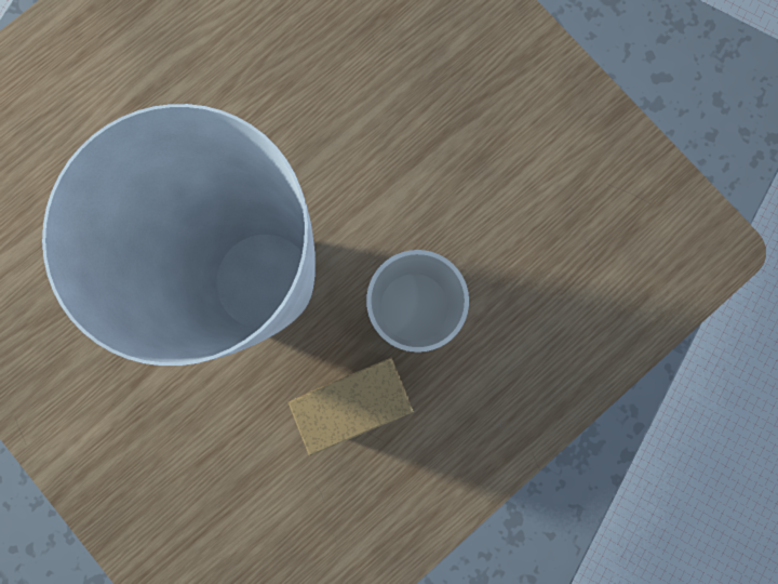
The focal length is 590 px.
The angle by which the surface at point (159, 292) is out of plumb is 7°.
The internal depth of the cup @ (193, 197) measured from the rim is 155 mm.
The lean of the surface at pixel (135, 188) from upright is 6°.
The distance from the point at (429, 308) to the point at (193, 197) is 153 mm.
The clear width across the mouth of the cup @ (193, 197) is 97 mm.
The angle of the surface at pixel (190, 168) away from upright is 6°.
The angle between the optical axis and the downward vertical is 6°.
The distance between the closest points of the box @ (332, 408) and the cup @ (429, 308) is 6 mm.
